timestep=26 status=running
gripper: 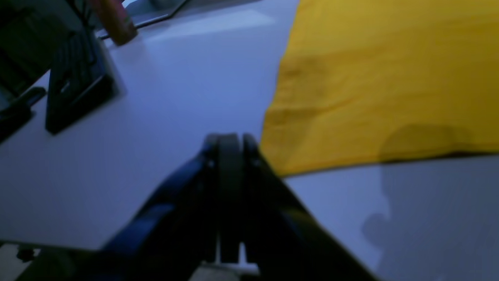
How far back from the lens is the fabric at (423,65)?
0.262 m

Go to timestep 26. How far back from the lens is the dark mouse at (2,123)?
0.495 m

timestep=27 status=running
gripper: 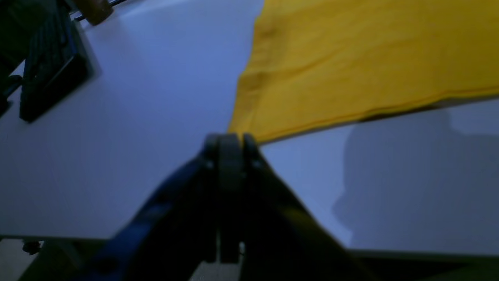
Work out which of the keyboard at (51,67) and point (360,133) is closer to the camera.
point (360,133)

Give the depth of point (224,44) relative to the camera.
0.325 m

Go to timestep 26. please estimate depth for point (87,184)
0.306 m

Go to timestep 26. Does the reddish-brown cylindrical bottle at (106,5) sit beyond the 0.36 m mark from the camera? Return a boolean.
true

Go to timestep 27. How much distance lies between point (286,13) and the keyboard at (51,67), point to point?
0.356 m

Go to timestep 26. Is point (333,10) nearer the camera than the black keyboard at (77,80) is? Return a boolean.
true

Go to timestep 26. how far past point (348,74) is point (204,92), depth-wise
0.077 m

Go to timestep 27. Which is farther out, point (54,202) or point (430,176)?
point (54,202)

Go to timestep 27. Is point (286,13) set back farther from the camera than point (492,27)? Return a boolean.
true

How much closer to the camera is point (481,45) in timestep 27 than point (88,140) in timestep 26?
0.184 m

